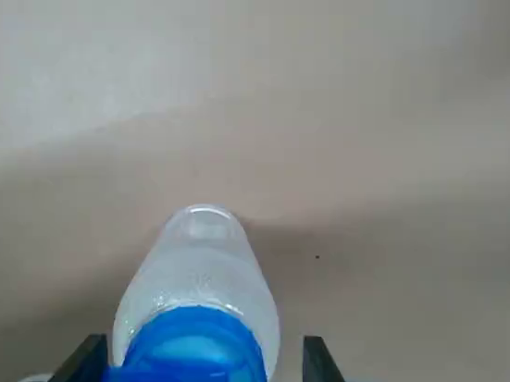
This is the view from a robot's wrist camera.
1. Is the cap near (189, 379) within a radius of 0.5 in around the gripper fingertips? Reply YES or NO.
NO
